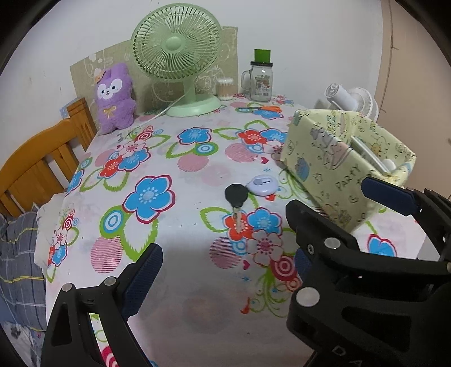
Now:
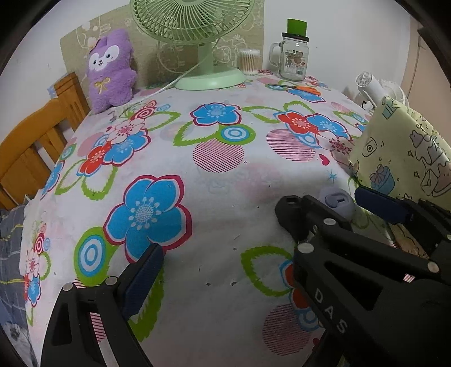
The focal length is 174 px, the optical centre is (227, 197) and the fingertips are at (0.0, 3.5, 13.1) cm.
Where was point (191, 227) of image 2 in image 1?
[175, 200]
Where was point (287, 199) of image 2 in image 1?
[233, 185]
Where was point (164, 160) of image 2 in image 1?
[160, 167]
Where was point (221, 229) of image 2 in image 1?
[191, 199]
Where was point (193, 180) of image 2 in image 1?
[177, 177]
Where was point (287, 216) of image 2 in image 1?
[230, 194]
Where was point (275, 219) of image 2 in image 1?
[222, 194]
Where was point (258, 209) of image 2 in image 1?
[212, 189]
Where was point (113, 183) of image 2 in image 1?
[127, 181]
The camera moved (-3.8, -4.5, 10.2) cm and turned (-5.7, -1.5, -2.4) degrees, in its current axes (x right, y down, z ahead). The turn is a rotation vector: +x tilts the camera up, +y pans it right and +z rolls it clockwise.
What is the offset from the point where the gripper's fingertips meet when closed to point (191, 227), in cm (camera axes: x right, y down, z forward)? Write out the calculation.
In image 1: (175, 200)
Lens distortion: small
Corrected for the turn = (175, 200) rotated by (5.7, 1.5, 2.4) degrees = (180, 181)
Parallax in y = 181 − 227 = -46 px
Pixels from centre = 181 − 197 = -16 px
Depth = (focal length × move down − pixels from centre × move ahead) ÷ parallax = (174 × (-4.5) − (-16) × 10.2) ÷ (-46) = (-783 − (-163.2)) ÷ (-46) = -619.8 ÷ (-46) = 13.5 cm
Right of the camera = (x − centre x) × depth ÷ focal length = (191 − 227) × 13.5 ÷ 174 = -2.8 cm
Down from the camera = (y − centre y) × depth ÷ focal length = (227 − 197) × 13.5 ÷ 174 = 2.3 cm
Offset = (right, down, depth) − fingertips = (-2.8, 2.3, 13.5) − (0.0, 3.5, 13.1) = (-2.8, -1.2, 0.4) cm
If I closed now, would that point be between the fingertips? maybe
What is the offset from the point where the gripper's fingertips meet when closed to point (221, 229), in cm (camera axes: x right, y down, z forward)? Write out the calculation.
In image 1: (191, 199)
Lens distortion: small
Corrected for the turn = (191, 199) rotated by (5.7, 1.5, 2.4) degrees = (196, 180)
Parallax in y = 180 − 229 = -49 px
Pixels from centre = 180 − 197 = -17 px
Depth = (focal length × move down − pixels from centre × move ahead) ÷ parallax = (174 × (-4.5) − (-17) × 10.2) ÷ (-49) = (-783 − (-173.4)) ÷ (-49) = -609.6 ÷ (-49) = 12.4 cm
Right of the camera = (x − centre x) × depth ÷ focal length = (221 − 227) × 12.4 ÷ 174 = -0.4 cm
Down from the camera = (y − centre y) × depth ÷ focal length = (229 − 197) × 12.4 ÷ 174 = 2.3 cm
Offset = (right, down, depth) − fingertips = (-0.4, 2.3, 12.4) − (0.0, 3.5, 13.1) = (-0.4, -1.2, -0.7) cm
If I closed now, would that point be between the fingertips? maybe
